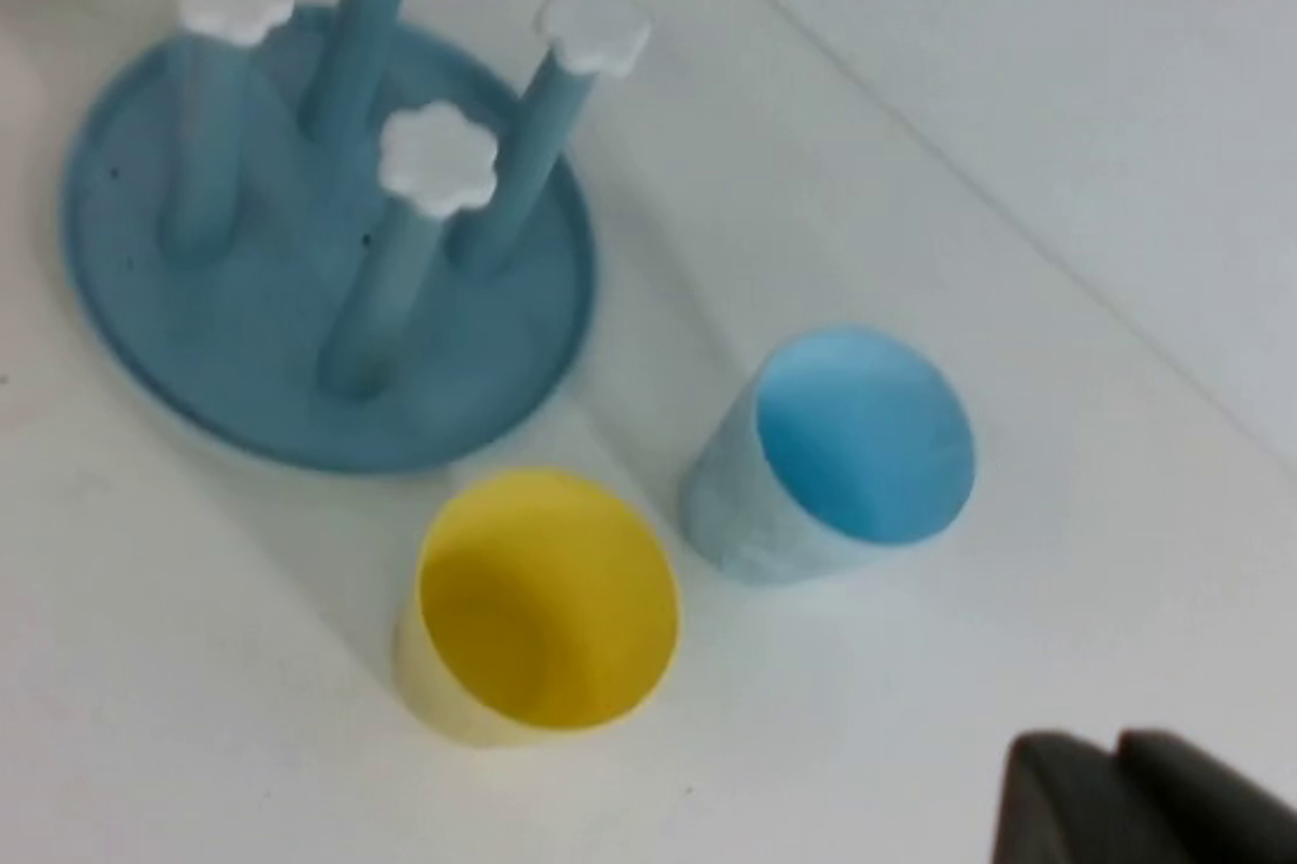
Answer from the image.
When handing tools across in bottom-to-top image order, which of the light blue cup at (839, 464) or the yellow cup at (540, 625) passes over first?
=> The yellow cup.
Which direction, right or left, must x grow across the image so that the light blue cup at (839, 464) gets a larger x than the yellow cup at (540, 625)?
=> Right.
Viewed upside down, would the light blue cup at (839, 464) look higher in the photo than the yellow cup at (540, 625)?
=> No.
